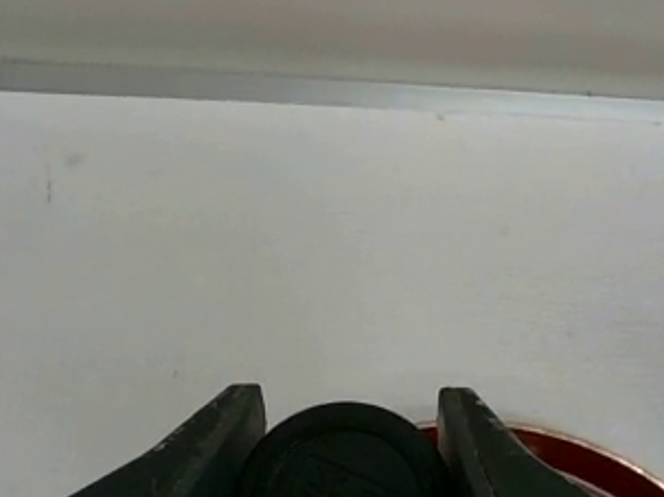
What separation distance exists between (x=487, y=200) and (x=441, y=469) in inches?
15.07

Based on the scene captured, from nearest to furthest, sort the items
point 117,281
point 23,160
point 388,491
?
point 388,491
point 117,281
point 23,160

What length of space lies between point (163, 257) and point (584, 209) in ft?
0.783

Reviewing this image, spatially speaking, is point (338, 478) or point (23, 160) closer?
point (338, 478)

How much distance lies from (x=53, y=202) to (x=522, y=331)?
0.267 m

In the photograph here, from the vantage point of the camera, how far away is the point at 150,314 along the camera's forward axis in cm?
45.3

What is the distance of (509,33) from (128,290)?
10.36 inches

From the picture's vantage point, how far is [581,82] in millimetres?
533

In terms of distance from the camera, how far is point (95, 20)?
52.3 centimetres

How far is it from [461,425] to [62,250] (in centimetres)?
38.8

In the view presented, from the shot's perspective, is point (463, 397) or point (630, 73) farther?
point (630, 73)

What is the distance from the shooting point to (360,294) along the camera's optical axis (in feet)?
1.508

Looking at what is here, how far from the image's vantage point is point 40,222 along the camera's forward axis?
478mm

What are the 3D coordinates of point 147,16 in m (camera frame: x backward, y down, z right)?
(-0.517, -0.135, -0.107)

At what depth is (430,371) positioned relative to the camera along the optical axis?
439 millimetres

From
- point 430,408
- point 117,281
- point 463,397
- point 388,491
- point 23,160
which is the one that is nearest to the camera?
point 388,491

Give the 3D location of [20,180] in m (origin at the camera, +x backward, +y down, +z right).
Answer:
(-0.491, -0.037, -0.174)

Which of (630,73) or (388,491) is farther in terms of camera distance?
(630,73)

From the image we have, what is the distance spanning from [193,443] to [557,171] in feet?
1.386

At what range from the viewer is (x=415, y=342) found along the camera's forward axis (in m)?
0.447

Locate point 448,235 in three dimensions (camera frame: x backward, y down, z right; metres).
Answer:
(-0.478, -0.007, 0.065)

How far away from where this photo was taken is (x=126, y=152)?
501 millimetres

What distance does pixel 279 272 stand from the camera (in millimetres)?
466
